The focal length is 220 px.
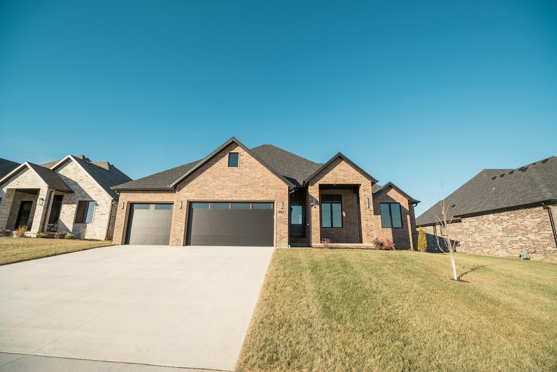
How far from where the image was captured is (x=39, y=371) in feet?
10.2

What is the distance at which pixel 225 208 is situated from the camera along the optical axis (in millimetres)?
14336

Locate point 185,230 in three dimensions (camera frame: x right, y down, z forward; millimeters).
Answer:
(-5841, 2775, 14109)

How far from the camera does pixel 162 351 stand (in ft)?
12.0

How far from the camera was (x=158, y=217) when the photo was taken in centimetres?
1496

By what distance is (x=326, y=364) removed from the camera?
3432 millimetres

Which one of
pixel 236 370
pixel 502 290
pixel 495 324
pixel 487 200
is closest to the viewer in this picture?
pixel 236 370

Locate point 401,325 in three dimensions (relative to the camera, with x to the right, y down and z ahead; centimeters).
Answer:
(256, 291, 467)

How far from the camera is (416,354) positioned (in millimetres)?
3791

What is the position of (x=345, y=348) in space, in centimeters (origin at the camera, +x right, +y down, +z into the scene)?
(116, 279, 385)

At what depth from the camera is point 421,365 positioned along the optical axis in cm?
352

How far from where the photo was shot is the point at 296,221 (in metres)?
16.5

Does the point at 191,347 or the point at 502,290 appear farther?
the point at 502,290

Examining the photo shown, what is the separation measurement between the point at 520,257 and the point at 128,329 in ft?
67.7

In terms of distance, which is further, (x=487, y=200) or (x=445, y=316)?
(x=487, y=200)

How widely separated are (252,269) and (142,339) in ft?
15.1

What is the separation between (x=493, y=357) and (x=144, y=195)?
17281 millimetres

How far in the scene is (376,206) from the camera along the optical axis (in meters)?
18.0

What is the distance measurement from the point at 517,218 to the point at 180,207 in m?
22.0

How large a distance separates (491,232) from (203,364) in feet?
69.9

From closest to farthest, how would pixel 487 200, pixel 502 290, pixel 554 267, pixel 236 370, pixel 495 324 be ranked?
pixel 236 370 → pixel 495 324 → pixel 502 290 → pixel 554 267 → pixel 487 200

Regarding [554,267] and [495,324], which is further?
[554,267]

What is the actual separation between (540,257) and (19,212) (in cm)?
3966
